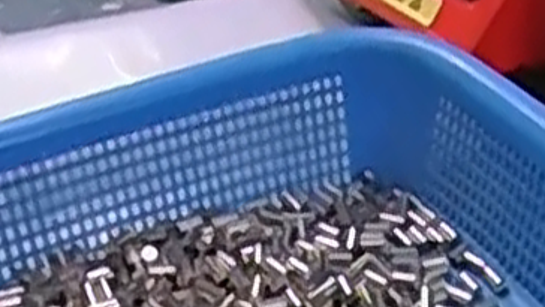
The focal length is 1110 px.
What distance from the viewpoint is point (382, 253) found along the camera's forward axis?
0.44 m

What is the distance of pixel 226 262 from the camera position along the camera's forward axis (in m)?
0.43

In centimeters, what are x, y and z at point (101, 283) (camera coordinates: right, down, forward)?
(-6.3, 4.8, 42.1)

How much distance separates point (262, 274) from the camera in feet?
1.37

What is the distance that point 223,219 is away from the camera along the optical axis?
446 mm

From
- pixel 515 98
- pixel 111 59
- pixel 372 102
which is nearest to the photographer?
pixel 515 98

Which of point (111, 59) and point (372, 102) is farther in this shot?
point (111, 59)

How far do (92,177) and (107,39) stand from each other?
0.16 m

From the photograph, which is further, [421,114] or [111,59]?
[111,59]

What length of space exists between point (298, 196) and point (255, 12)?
0.17 metres

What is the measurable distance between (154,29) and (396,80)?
0.583 ft

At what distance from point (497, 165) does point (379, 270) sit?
0.199 ft

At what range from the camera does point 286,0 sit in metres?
0.62

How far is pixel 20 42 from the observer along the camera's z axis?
563 millimetres

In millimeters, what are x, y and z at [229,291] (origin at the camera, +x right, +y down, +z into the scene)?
(-16, 51, 418)

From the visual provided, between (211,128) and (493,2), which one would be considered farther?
(493,2)

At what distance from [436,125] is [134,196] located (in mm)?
124

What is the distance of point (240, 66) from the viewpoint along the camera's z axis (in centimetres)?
44.4

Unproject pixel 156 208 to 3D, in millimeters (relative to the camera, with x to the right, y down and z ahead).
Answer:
(-46, 22, 447)

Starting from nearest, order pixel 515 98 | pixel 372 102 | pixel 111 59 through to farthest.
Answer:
pixel 515 98 < pixel 372 102 < pixel 111 59

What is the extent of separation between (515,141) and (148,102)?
141mm

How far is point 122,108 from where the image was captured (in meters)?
0.43

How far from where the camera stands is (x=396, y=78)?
449 mm
